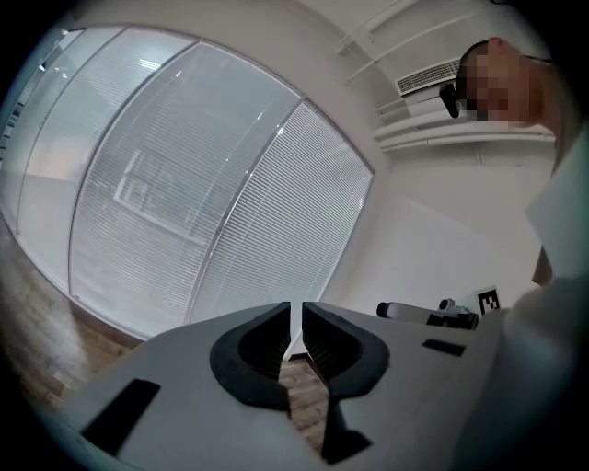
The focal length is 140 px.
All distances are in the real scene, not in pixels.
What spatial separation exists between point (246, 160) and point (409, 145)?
1.757m

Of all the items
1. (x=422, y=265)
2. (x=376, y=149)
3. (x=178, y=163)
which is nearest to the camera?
(x=178, y=163)

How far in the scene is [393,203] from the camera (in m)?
1.473

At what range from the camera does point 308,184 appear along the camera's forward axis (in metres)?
1.123

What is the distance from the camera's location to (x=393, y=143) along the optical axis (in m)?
1.284

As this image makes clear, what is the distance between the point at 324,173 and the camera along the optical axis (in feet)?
3.869

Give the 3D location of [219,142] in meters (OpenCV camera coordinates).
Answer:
(-0.508, -0.624, 0.761)

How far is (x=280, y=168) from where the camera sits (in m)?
0.990

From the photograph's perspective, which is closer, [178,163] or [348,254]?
[178,163]

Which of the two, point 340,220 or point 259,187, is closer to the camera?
point 259,187

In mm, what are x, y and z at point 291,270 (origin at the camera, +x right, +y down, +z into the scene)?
(-35, 312, 1180)

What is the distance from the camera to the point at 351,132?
1225 mm

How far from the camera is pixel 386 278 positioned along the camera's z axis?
1223mm

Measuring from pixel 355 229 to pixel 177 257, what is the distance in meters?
1.618

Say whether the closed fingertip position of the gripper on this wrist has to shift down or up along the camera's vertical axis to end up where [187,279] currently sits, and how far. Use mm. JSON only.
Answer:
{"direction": "down", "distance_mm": 252}

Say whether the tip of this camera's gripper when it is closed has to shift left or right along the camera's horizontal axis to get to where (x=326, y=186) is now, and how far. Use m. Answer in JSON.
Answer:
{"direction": "right", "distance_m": 0.273}

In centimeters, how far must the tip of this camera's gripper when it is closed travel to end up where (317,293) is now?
139.6

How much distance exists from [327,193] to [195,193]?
1.045 metres

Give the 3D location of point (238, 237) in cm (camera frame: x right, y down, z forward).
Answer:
(-39.6, 1.9, 93.5)

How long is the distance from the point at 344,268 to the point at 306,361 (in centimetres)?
128.3

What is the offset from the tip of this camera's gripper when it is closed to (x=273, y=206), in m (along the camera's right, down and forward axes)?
(-0.169, -0.267, 0.908)

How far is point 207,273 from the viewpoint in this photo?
86.1 cm

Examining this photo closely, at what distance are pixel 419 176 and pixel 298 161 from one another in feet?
4.941

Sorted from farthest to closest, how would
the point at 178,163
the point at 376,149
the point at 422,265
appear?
the point at 376,149, the point at 422,265, the point at 178,163

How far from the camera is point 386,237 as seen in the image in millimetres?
1406

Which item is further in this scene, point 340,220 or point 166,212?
point 340,220

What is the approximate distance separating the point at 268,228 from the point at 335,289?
1015 millimetres
